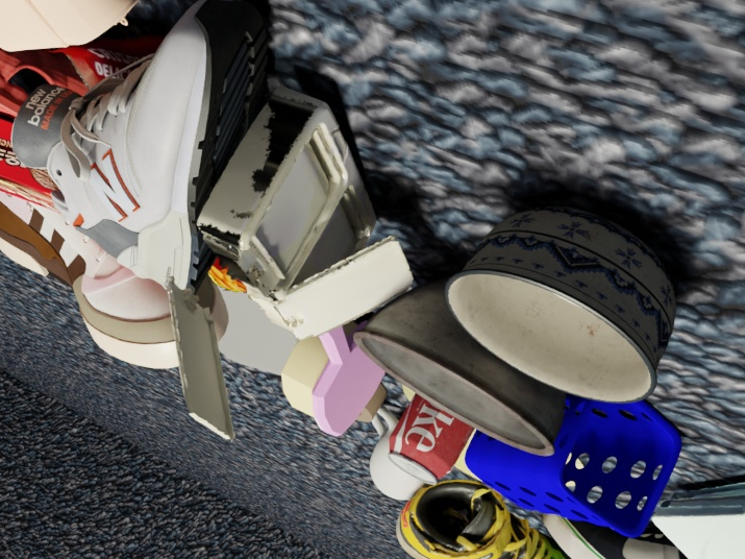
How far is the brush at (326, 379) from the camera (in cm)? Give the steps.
Edges: (310, 337), (365, 421)
True size parallel to the image plane ≈ 8.0 cm
Apparent size = √((365 − 310)² + (421 − 337)²) = 100 px
Focal length ≈ 960 px
Depth = focal length × true size ÷ apparent size = 960 × 8.0 ÷ 100 = 76.8 cm
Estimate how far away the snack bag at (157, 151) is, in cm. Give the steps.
Edges: (194, 6), (194, 295)
True size parallel to the image plane ≈ 18.7 cm
Apparent size = 295 − 6 = 289 px
Depth = focal length × true size ÷ apparent size = 960 × 18.7 ÷ 289 = 62.1 cm
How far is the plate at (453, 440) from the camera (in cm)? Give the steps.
Edges: (405, 392), (554, 454)
True size parallel to the image plane ≈ 14.7 cm
Apparent size = √((554 − 405)² + (454 − 392)²) = 161 px
Depth = focal length × true size ÷ apparent size = 960 × 14.7 ÷ 161 = 87.7 cm
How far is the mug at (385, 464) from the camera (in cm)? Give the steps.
Edges: (376, 412), (414, 494)
True size parallel to the image plane ≈ 9.3 cm
Apparent size = √((414 − 376)² + (494 − 412)²) = 90 px
Depth = focal length × true size ÷ apparent size = 960 × 9.3 ÷ 90 = 99.2 cm
